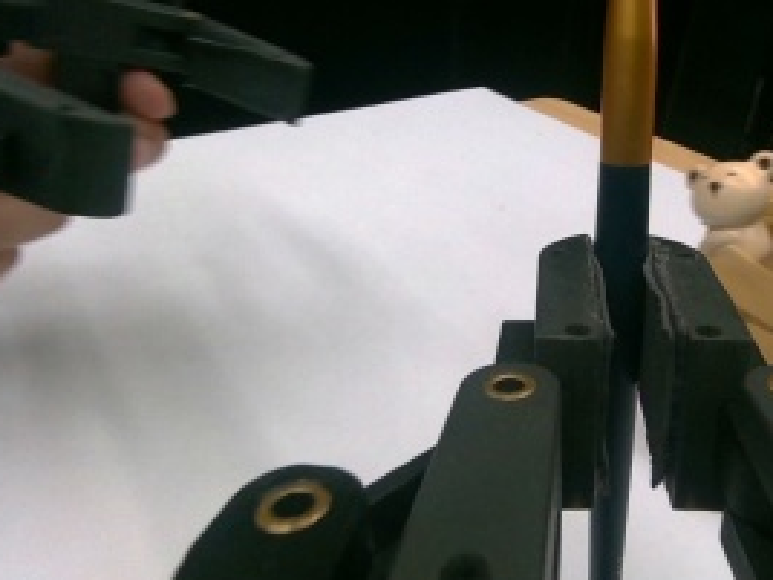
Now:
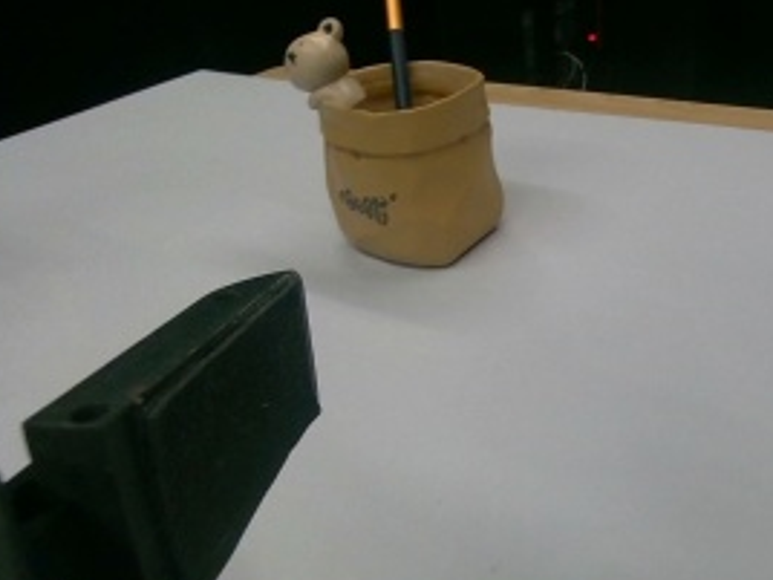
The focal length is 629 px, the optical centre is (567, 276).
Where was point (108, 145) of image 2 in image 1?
[397, 153]
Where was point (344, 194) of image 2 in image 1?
hidden
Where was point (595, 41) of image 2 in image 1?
out of view
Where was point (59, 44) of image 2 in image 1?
[341, 12]
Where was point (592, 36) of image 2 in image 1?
out of view
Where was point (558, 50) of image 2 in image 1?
out of view
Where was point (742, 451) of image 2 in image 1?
out of view
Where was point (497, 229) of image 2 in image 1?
out of view
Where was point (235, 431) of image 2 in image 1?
on the gripper
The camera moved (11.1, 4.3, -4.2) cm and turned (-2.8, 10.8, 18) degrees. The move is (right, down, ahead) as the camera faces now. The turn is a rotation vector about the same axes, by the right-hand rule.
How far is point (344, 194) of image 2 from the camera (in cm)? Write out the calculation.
In image 1: hidden, so can't triangulate
Depth by eye ≈ 28.8 cm
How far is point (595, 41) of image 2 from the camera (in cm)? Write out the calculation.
In image 1: out of view, so can't triangulate
Depth by eye ≈ 200.5 cm
